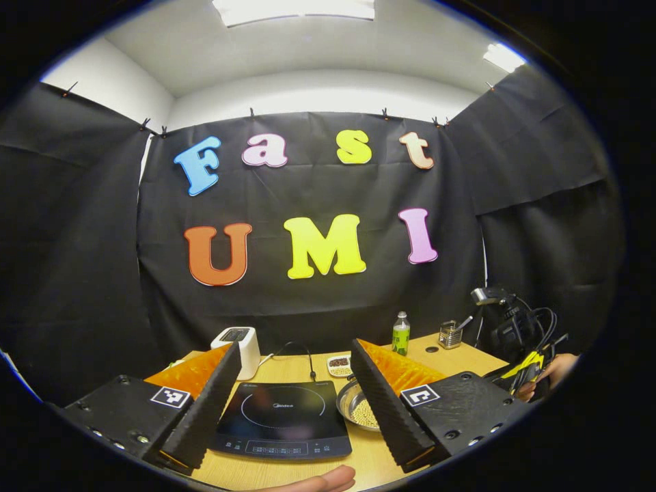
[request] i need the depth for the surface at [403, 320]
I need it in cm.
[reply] Roughly 67 centimetres.
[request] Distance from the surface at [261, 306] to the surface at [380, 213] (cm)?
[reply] Roughly 71 centimetres.
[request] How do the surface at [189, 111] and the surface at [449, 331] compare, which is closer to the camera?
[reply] The surface at [449, 331].
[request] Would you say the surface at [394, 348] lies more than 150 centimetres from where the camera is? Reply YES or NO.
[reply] NO.
